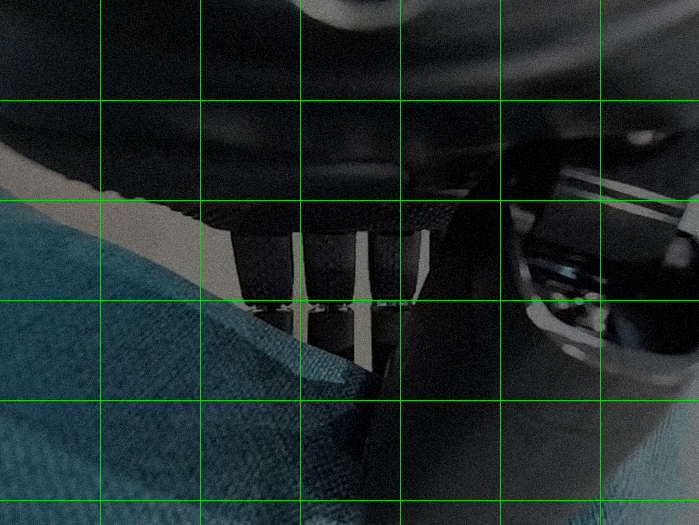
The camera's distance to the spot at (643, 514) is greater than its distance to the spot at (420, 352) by 1 inch.
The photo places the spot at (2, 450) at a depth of 3 inches.
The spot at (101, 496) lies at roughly 3 inches from the camera.
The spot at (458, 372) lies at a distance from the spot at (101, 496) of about 3 inches.
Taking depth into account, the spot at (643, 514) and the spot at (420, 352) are 3 inches apart.
